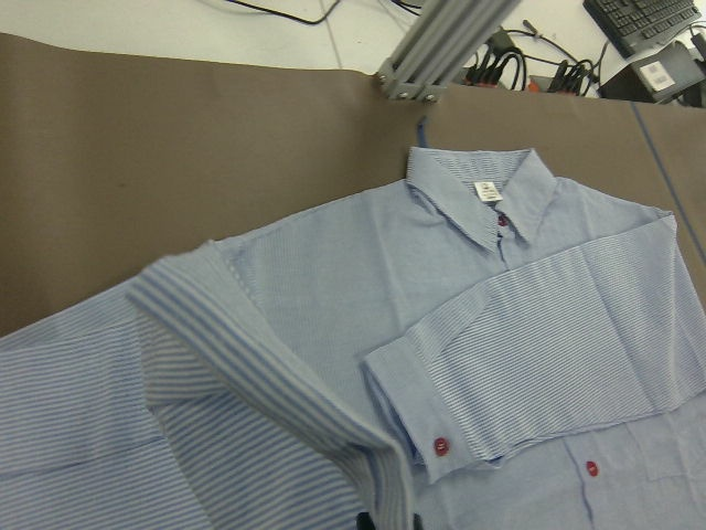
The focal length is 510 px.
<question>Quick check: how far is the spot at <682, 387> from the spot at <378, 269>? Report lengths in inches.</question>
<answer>About 14.4 in apart.</answer>
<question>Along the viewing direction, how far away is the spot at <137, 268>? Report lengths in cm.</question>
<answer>34.3 cm or so.</answer>
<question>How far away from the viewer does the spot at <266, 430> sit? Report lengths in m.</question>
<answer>Maybe 0.245 m.</answer>
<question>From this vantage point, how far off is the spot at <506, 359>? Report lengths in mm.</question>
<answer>Its depth is about 444 mm.</answer>
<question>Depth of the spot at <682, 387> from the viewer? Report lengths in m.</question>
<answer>0.540 m.</answer>
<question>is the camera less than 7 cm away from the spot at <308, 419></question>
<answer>No.</answer>
